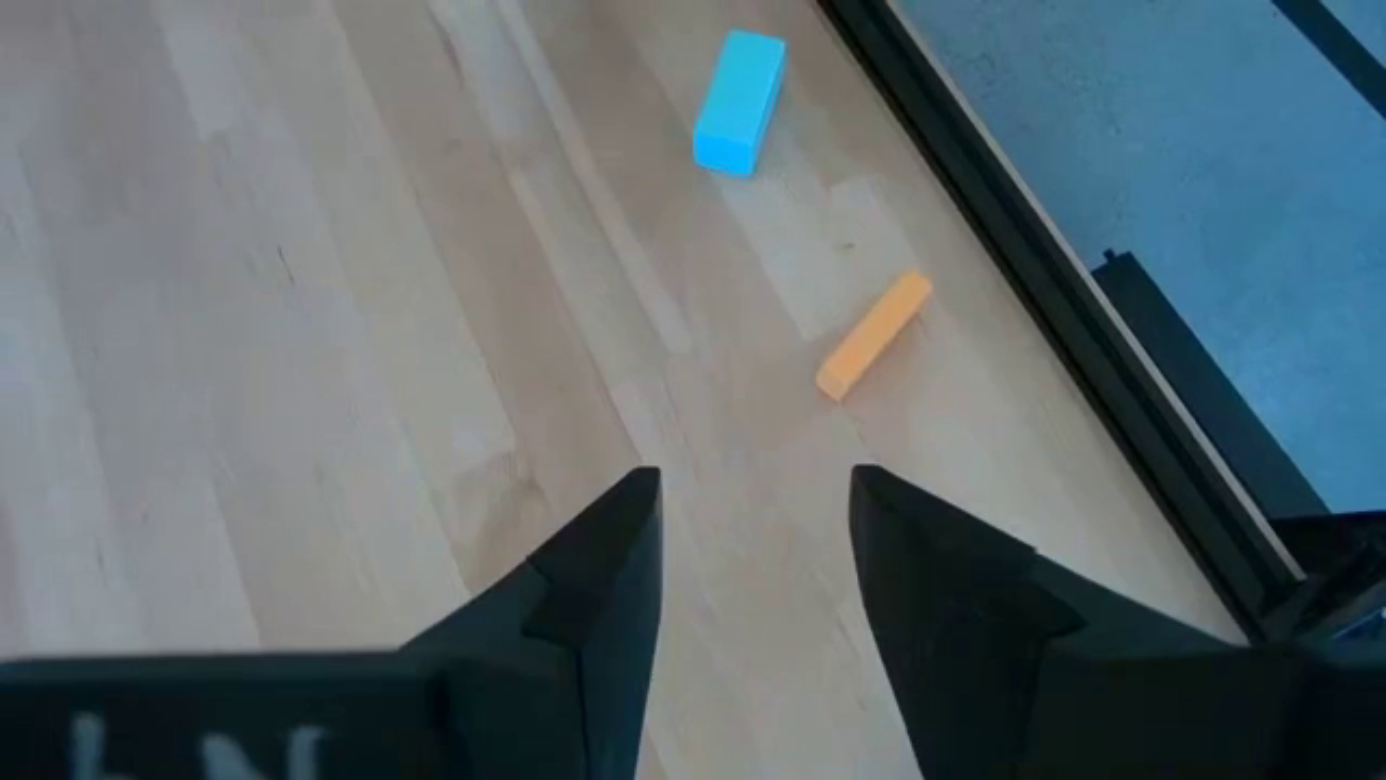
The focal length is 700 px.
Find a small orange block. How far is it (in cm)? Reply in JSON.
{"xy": [897, 306], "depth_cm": 30.3}
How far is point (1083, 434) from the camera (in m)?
0.318
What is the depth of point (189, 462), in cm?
33.4
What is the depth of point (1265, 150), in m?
1.233
